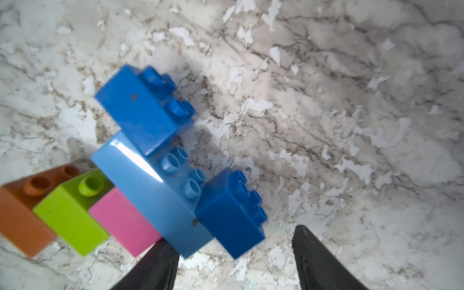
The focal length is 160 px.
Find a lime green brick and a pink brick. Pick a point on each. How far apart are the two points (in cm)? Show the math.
Lime green brick: pixel (68, 215), depth ≈ 7.1 cm
Pink brick: pixel (123, 221), depth ≈ 7.4 cm
Offset across the image ≈ 2.2 cm
Depth offset = 7.4 - 7.1 = 0.3 cm
Straight-line distance = √(offset across the image² + depth offset²) = √(2.2² + 0.3²) = 2.2 cm
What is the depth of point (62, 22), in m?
0.09
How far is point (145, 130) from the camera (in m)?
0.07
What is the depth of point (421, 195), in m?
0.11
